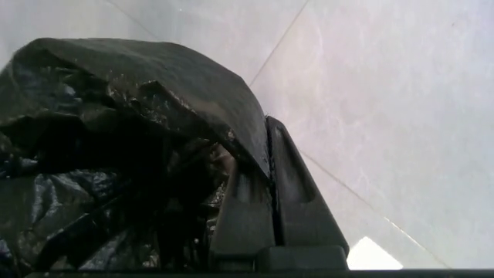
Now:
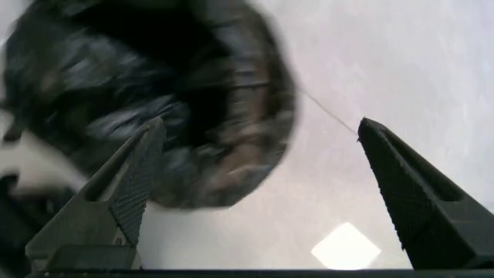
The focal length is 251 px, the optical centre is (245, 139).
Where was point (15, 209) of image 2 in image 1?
out of view
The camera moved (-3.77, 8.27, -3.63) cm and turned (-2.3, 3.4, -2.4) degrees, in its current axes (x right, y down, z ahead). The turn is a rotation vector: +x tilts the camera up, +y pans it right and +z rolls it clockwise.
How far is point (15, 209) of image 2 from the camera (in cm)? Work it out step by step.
In image 1: out of view, so can't triangulate
Depth by eye ≈ 38.6 cm
